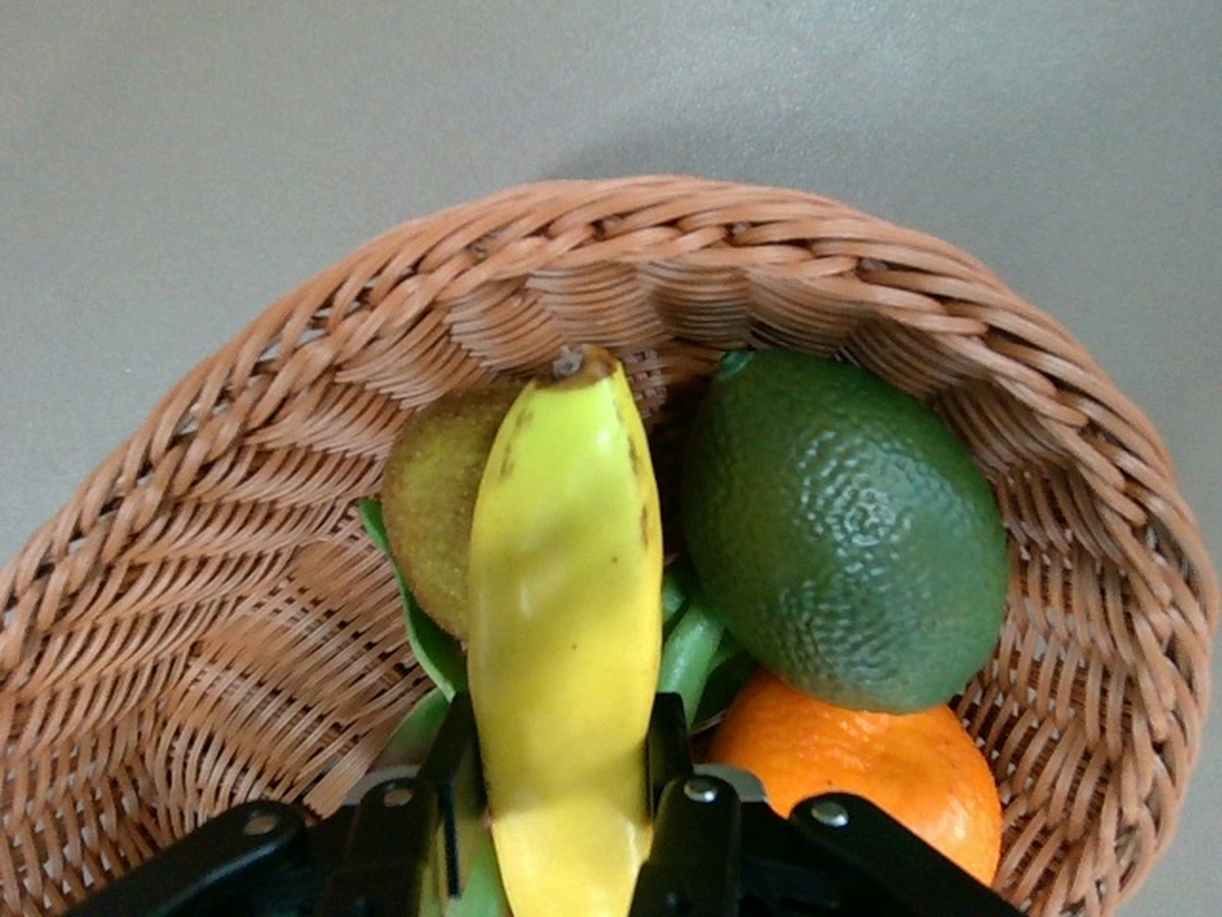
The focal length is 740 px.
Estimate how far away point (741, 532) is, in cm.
14.5
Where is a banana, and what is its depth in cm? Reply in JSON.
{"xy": [566, 631], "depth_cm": 12.7}
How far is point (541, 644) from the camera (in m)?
0.128
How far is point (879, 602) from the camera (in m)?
0.139
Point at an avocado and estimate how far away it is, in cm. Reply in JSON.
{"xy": [839, 526], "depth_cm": 13.7}
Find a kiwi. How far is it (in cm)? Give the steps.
Pixel: (436, 509)
Edges: (414, 593), (461, 390)
Apparent span = √((461 − 414)² + (593 − 390)²) = 208 px
True span ≈ 4.6 cm
Depth = focal length × true span / apparent span = 740 × 4.6 / 208 = 16.4 cm
